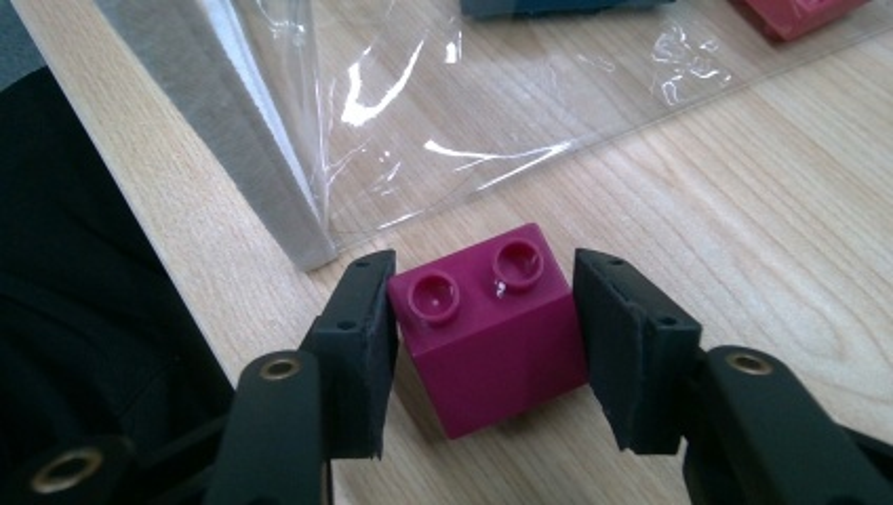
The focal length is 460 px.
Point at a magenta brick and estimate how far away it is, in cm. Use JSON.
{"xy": [481, 301], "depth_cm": 8.0}
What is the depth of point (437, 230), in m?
0.120
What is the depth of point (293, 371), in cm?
6.3
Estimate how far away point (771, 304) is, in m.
0.108
